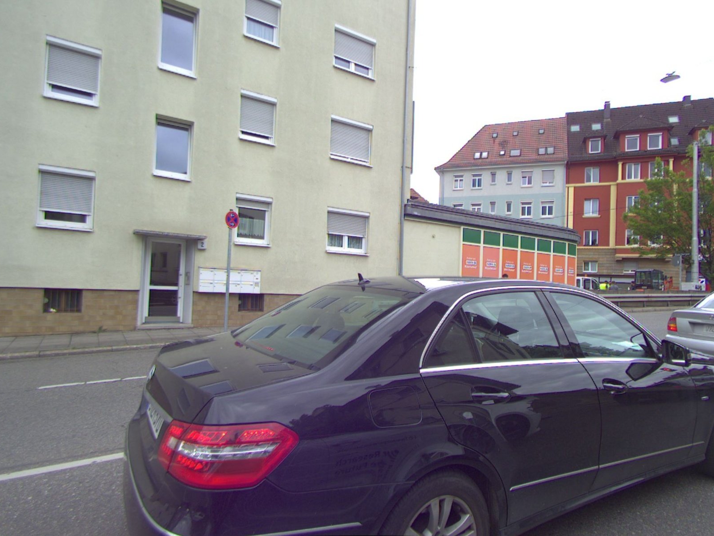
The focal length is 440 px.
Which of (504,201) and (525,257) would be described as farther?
(504,201)

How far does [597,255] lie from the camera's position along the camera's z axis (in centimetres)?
4668

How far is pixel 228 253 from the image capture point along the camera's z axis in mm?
12480

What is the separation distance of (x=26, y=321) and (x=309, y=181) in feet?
26.4

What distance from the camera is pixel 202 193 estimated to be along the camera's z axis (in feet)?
39.7

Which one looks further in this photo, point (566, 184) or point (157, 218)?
point (566, 184)

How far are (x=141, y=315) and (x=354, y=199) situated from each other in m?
7.23

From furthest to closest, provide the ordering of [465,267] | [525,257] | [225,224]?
[525,257] > [465,267] > [225,224]

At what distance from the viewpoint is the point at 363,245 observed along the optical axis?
1504 cm

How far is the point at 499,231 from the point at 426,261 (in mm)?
4209

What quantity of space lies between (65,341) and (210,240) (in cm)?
422

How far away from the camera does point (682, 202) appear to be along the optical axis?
28597mm

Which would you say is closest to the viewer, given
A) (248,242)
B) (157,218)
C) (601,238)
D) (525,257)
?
(157,218)

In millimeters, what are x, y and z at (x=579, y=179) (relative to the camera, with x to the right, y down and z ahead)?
(24315, -9244, 47756)

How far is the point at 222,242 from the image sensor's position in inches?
488

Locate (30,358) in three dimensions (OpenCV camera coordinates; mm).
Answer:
(-5873, 1553, 7973)

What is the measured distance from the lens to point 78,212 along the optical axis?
10814mm

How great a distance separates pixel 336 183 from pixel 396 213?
2560 mm

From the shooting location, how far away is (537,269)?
19875 millimetres

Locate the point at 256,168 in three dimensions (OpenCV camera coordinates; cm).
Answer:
(-293, -280, 1292)

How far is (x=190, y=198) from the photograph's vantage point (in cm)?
1192

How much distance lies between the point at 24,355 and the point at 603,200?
168ft

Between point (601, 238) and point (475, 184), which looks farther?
point (475, 184)
